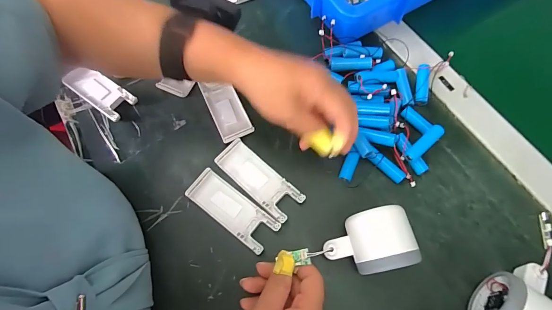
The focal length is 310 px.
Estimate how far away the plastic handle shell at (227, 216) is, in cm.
34.6
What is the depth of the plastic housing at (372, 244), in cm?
30.4
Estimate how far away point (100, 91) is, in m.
0.399
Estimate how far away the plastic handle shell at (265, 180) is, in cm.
35.4
